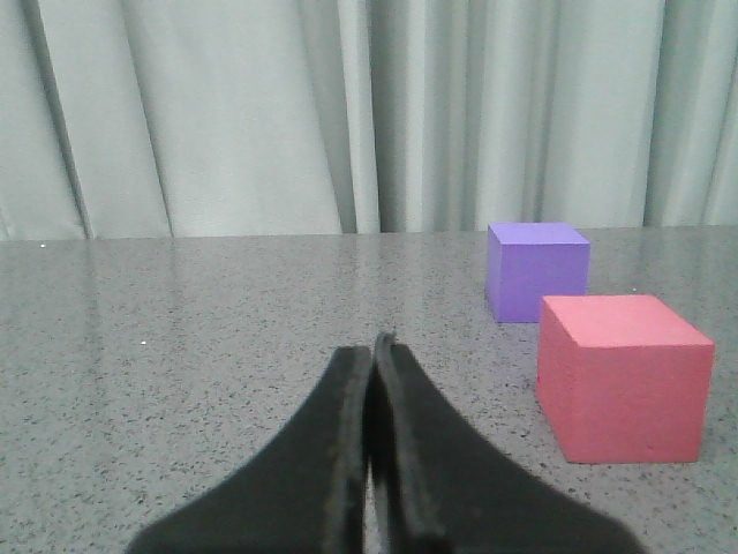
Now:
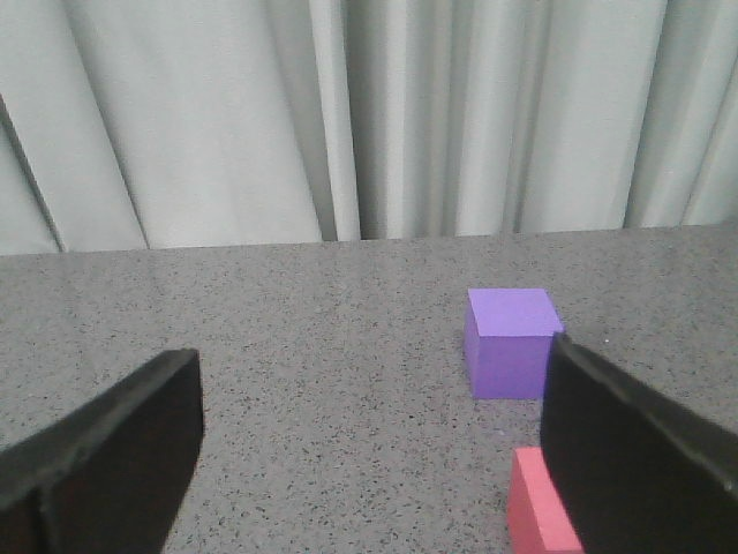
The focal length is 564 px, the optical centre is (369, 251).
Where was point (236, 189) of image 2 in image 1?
[262, 179]
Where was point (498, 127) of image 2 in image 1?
[514, 120]
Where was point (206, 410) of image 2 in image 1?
[221, 328]
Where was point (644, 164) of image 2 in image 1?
[658, 164]
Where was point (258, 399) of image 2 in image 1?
[275, 321]
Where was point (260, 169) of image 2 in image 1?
[285, 157]
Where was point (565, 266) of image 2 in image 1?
hidden
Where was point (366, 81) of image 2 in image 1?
[388, 79]
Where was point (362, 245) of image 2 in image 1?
[382, 235]
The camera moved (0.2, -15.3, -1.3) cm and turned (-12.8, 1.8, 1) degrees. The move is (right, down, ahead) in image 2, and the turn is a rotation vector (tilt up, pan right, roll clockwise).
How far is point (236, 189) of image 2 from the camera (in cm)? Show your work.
Match in image 1: (262, 179)
Lens distortion: small
Corrected for the turn = (262, 179) rotated by (12.8, -1.8, -1) degrees = (234, 46)
Disparity in y = 46 - 189 = -143 px
Pixels from centre = 46 - 251 = -205 px
Depth = (focal length * move down - pixels from centre * move ahead) / disparity = (564 * (-15.3) - (-205) * (-1.3)) / (-143) = (-8629.2 - 266.5) / (-143) = -8895.7 / (-143) = 62.2 cm
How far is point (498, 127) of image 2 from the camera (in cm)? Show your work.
Match in image 1: (514, 120)
Lens distortion: small
Corrected for the turn = (514, 120) rotated by (12.8, -1.8, -1) degrees = (503, -24)
Disparity in y = -24 - 127 = -151 px
Pixels from centre = -24 - 251 = -275 px
Depth = (focal length * move down - pixels from centre * move ahead) / disparity = (564 * (-15.3) - (-275) * (-1.3)) / (-151) = (-8629.2 - 357.5) / (-151) = -8986.7 / (-151) = 59.5 cm
